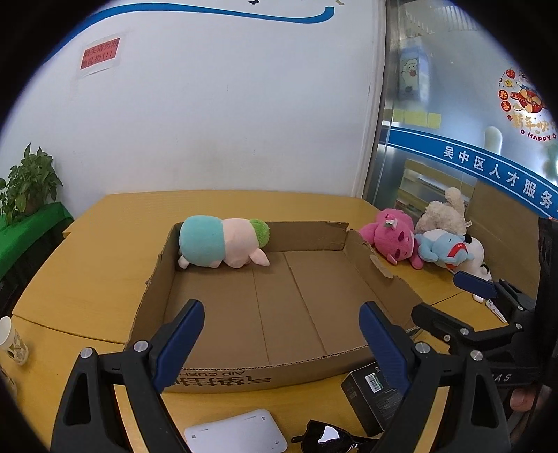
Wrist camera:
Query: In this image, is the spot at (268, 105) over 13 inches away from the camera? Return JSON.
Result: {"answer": true}
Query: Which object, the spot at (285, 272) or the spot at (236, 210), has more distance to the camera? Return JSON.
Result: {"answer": "spot at (236, 210)"}
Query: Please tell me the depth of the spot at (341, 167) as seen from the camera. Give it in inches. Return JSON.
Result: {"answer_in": 38.7}
